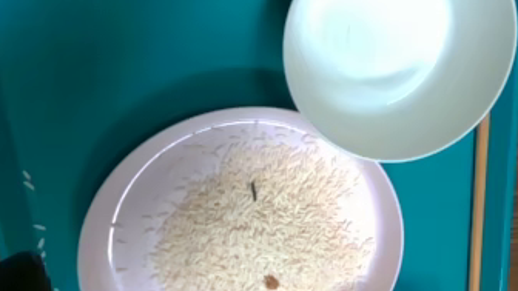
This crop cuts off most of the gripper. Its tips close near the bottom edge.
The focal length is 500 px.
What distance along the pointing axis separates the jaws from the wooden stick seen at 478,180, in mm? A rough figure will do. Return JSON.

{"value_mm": 196}

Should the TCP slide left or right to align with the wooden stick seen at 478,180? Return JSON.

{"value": "right"}

